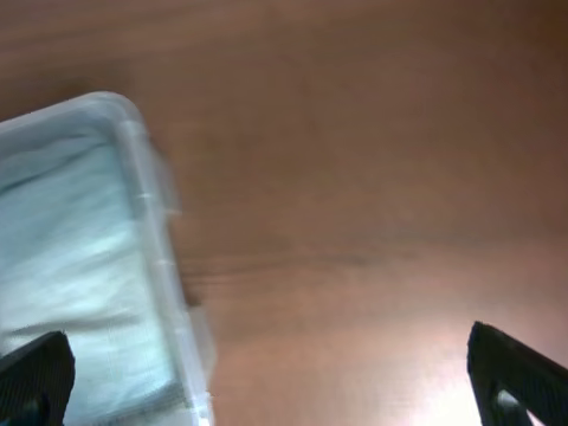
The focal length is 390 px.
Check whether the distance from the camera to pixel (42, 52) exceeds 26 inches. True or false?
false
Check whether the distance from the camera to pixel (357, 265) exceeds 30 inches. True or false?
false
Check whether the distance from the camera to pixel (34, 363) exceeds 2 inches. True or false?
true
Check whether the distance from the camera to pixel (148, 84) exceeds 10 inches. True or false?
true
